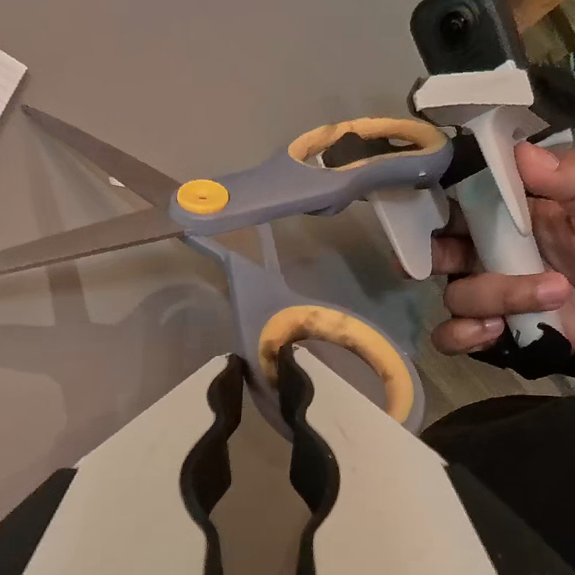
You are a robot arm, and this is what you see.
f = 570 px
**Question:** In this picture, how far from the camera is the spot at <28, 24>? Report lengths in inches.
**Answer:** 10.4 in.

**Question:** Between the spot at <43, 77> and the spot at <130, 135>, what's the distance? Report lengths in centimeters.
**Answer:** 3.9 cm.

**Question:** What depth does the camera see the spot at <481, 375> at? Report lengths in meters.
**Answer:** 0.399 m.

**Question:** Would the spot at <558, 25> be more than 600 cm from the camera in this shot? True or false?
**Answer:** False.

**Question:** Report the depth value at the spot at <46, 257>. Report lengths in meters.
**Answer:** 0.180 m.

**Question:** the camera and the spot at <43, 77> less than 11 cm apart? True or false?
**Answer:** False.

